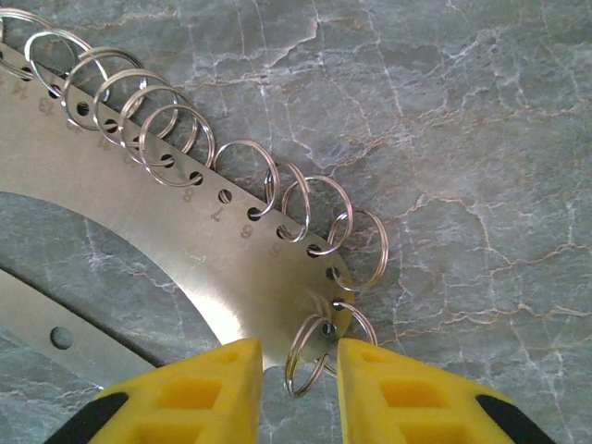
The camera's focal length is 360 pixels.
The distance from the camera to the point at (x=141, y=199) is 11 centimeters.
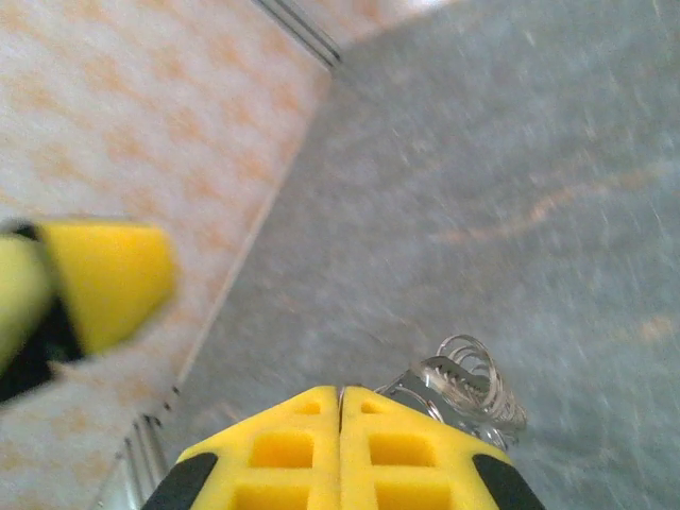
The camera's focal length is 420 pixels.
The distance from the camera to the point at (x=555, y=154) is 32 centimeters.
